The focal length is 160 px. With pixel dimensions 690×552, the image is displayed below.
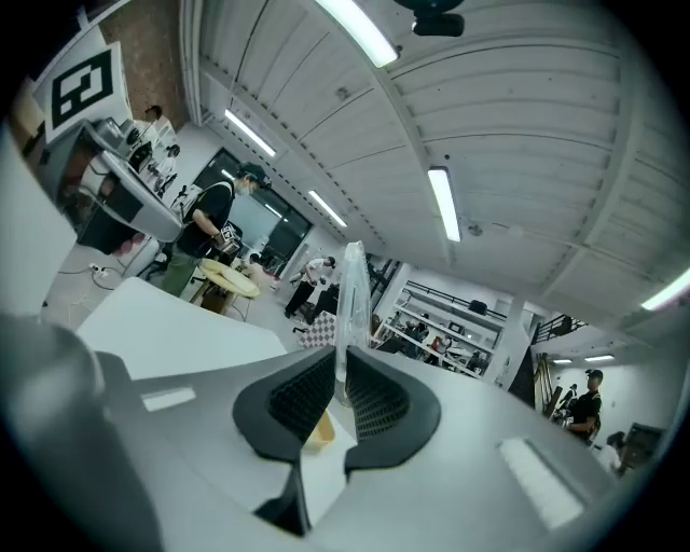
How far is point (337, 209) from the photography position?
4082 mm

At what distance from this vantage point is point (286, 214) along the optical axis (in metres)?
4.553

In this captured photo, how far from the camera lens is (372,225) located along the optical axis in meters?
4.006

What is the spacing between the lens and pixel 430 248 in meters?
3.366

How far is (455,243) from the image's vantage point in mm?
2672

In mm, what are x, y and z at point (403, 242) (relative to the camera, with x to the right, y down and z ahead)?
(1456, -723, 3824)

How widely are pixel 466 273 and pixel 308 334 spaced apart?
3.419 m

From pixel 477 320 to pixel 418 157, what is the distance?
2.732 meters

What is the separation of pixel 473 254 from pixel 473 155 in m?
1.995

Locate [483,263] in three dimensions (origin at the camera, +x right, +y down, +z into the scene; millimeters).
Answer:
(2713, -154, 2612)

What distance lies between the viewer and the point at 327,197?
3904mm

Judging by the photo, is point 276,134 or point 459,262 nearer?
point 276,134

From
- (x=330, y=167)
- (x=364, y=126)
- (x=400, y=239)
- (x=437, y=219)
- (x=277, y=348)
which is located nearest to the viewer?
(x=277, y=348)

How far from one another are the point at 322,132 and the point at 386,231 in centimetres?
253.9

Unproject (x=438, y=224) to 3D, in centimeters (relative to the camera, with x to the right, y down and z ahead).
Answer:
(146.3, -72.8, 228.5)

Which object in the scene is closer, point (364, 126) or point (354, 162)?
point (364, 126)

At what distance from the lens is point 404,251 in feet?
13.974

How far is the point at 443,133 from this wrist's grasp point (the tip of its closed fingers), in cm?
207.1

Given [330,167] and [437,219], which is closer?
[437,219]

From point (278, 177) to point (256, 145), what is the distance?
112.2cm

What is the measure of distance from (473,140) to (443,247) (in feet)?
6.429

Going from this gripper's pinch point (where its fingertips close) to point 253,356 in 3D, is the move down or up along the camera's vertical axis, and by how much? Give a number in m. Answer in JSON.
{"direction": "down", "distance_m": 0.224}

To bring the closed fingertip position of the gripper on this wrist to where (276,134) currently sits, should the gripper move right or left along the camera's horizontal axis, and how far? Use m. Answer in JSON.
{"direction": "left", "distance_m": 1.155}

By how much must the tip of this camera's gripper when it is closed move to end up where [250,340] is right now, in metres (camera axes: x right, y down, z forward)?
(-0.335, 0.198, 0.418)

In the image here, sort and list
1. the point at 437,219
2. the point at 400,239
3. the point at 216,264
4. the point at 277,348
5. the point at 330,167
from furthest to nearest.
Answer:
the point at 400,239, the point at 330,167, the point at 437,219, the point at 216,264, the point at 277,348

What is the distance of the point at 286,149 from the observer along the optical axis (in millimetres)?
2817

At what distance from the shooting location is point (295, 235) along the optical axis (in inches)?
190.58
